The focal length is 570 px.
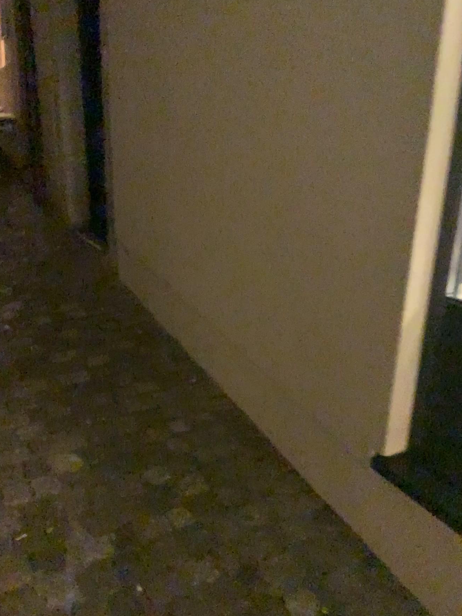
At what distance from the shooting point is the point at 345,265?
1596 millimetres

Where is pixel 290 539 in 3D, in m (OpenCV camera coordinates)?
(0.18, 0.68, 1.67)

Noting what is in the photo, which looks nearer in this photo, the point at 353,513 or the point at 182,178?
the point at 353,513

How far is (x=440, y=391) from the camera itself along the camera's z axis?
4.66 ft

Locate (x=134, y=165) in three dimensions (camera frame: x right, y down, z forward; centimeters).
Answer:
(-51, -76, 302)

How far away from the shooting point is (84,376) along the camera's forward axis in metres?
2.47

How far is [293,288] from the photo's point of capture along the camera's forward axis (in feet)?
6.08

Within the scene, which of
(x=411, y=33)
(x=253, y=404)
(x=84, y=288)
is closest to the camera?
(x=411, y=33)

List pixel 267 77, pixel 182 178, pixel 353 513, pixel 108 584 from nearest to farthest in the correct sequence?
pixel 108 584 < pixel 353 513 < pixel 267 77 < pixel 182 178

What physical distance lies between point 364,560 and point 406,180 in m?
1.04

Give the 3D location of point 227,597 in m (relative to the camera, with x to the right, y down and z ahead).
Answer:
(-0.01, 0.76, 1.48)

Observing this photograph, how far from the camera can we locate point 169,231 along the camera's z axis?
2706 mm

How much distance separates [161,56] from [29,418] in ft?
5.45

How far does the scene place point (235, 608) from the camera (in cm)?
145

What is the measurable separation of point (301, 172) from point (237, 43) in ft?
1.91

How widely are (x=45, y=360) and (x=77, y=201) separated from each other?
2.51 meters

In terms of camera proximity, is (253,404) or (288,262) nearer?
(288,262)

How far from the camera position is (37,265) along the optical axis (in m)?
3.73

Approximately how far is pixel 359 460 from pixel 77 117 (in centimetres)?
376

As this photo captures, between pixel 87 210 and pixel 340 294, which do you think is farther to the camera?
pixel 87 210

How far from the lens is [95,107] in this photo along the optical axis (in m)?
4.31

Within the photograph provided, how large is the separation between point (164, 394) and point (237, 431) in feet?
1.25

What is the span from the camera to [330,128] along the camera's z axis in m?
1.58
